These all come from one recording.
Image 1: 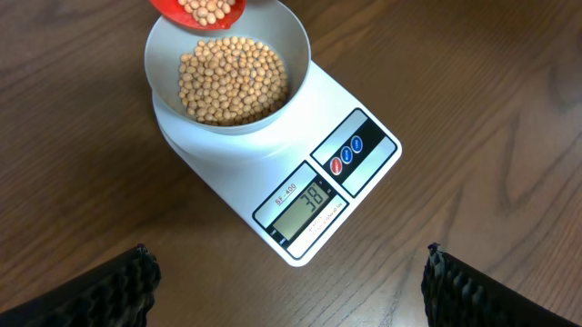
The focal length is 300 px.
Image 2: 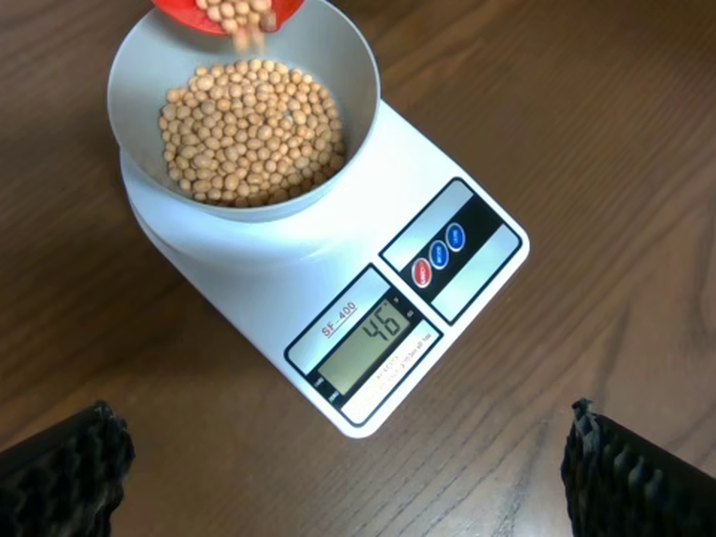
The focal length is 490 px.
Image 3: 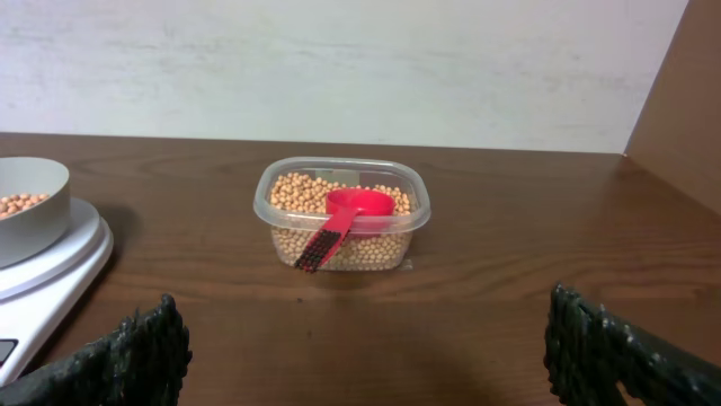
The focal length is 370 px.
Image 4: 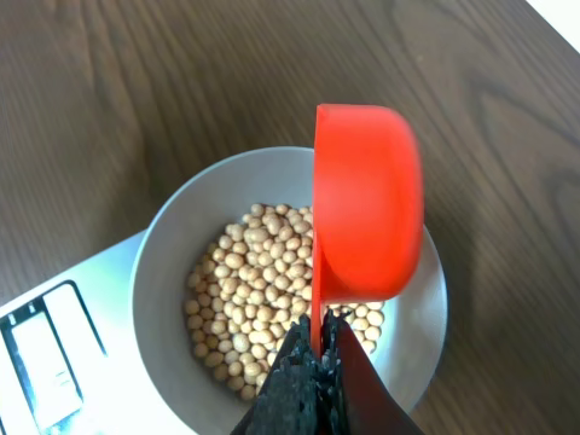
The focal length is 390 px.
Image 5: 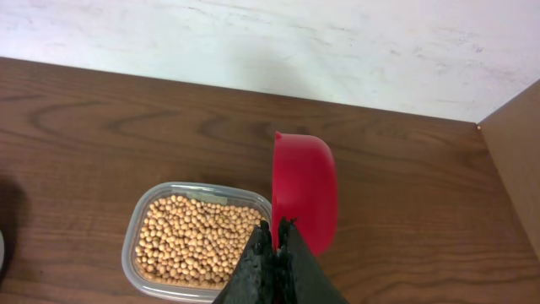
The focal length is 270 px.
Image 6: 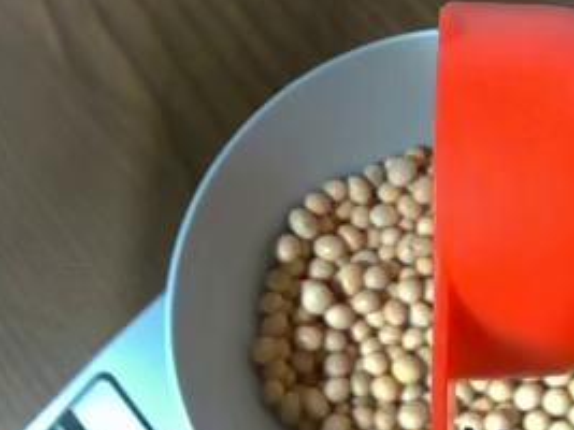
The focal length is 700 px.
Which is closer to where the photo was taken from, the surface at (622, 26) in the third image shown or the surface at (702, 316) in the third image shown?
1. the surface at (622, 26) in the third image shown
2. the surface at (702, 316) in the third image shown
2.
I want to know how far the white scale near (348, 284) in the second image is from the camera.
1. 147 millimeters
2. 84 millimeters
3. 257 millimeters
3.
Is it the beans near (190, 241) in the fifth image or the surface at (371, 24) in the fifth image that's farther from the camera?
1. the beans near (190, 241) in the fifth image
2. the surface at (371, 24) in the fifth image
2.
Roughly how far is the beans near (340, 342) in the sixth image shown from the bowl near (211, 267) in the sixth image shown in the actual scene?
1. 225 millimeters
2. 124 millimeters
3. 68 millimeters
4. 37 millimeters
4.
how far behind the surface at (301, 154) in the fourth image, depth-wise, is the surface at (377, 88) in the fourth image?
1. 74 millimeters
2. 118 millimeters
2.
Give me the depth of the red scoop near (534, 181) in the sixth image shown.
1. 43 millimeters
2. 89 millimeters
2.
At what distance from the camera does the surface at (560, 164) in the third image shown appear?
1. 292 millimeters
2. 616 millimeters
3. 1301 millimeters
2.
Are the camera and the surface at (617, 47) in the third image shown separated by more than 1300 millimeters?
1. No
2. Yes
1.
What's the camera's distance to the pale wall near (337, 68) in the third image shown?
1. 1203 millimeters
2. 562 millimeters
2.
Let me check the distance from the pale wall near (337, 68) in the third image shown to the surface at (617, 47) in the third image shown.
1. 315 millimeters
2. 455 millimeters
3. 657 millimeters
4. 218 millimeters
2.
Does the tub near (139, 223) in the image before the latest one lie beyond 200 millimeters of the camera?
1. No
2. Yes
2.
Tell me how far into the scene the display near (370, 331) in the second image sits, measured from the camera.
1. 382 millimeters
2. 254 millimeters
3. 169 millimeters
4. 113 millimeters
2.
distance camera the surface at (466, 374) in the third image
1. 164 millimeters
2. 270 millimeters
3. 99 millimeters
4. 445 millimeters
2.
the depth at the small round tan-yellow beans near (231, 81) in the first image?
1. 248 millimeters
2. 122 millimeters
1.
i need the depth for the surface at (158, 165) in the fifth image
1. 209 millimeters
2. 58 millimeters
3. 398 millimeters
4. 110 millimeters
3.
